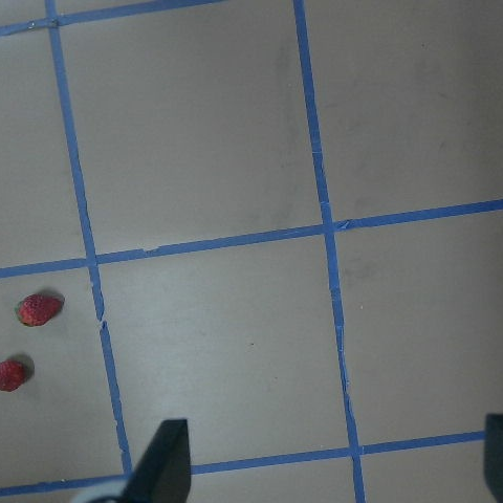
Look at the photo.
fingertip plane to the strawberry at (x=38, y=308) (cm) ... 31
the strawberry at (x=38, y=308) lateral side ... left
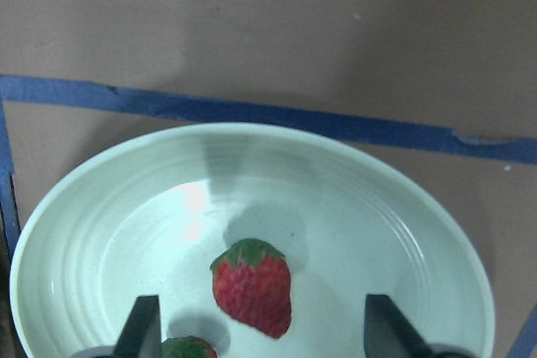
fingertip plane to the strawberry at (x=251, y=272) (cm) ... 2
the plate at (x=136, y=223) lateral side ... left
